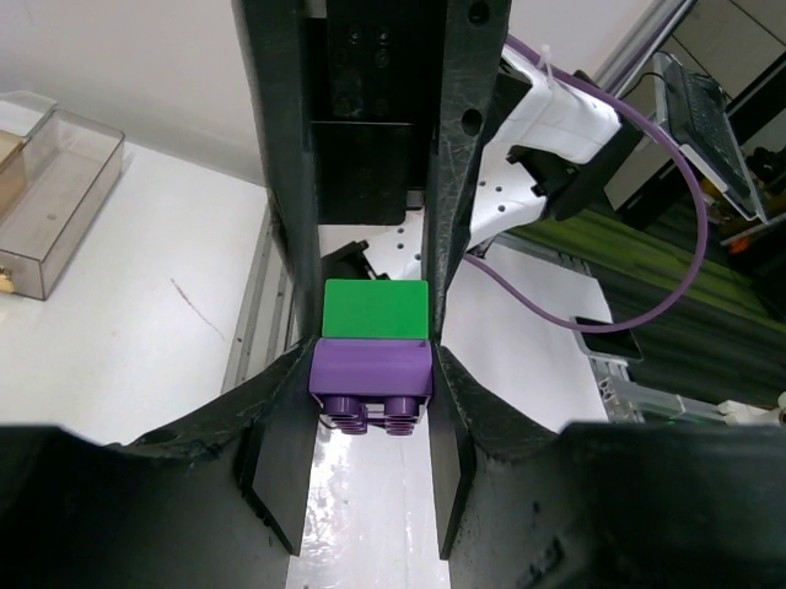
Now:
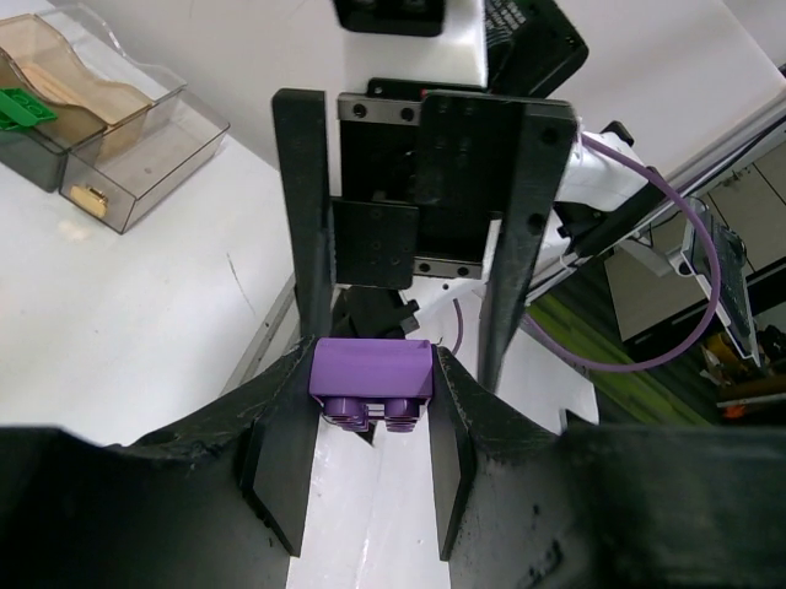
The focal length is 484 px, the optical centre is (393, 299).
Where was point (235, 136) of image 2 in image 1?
[137, 142]
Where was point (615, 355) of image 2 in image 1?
[611, 226]
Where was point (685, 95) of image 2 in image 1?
out of view
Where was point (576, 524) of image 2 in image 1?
on the gripper
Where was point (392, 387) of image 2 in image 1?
moved
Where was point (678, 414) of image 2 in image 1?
[685, 265]
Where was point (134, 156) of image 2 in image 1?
[30, 205]
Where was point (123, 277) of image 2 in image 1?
[63, 348]
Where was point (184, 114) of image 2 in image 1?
[72, 136]
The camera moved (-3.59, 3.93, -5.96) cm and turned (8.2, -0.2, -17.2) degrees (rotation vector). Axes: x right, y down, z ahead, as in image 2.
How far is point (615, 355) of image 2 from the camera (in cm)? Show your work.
In image 1: (611, 226)
Lens distortion: small
Without the rotation = (611, 226) rotated by (-8.2, 0.2, 17.2) degrees = (614, 362)
Parallax in y = 362 - 355 = 7 px, too small to triangulate
Estimated depth ≈ 324.6 cm
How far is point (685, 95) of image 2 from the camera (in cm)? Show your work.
In image 1: out of view, so can't triangulate
Estimated depth ≈ 62.8 cm
